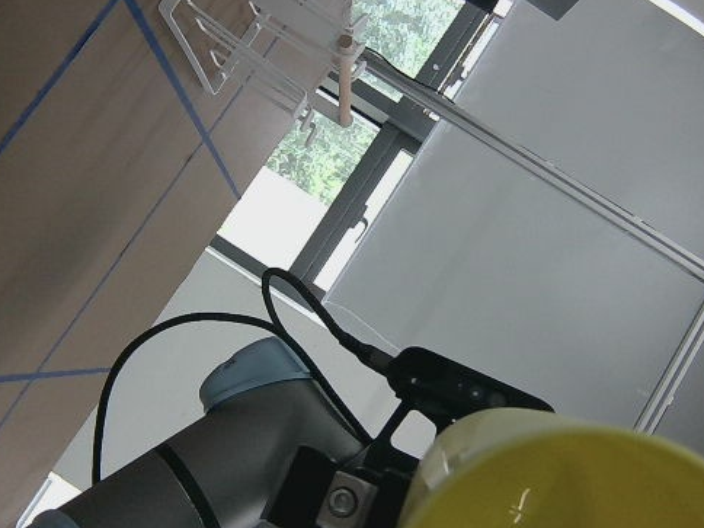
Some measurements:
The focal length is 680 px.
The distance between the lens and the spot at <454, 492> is 19.7 cm.
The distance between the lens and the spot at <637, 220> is 135.2 cm.
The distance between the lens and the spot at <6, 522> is 119.9 cm.
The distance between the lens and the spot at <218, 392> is 53.1 cm.
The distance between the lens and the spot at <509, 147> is 137.2 cm.
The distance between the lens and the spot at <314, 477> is 21.5 cm.
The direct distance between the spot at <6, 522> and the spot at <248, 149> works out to 78.5 cm.
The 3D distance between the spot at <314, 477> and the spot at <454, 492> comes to 4.5 cm.
